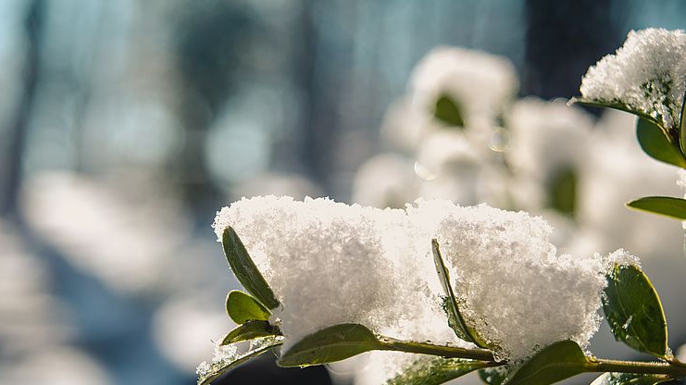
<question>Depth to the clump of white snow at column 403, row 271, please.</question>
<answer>The clump of white snow at column 403, row 271 sits 20.0cm from the camera.</answer>
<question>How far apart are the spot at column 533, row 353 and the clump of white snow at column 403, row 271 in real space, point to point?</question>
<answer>The straight-line distance between the spot at column 533, row 353 and the clump of white snow at column 403, row 271 is 2.8cm.</answer>
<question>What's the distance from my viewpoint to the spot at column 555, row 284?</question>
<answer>In this image, the depth of the spot at column 555, row 284 is roughly 19.5cm.</answer>
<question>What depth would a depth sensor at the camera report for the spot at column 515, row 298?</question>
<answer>Judging by eye, the spot at column 515, row 298 is 19.4cm from the camera.</answer>
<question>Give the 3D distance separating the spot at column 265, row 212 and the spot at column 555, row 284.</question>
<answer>The spot at column 265, row 212 and the spot at column 555, row 284 sit about 5.5cm from each other.</answer>
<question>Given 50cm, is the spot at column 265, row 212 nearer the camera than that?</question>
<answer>Yes</answer>
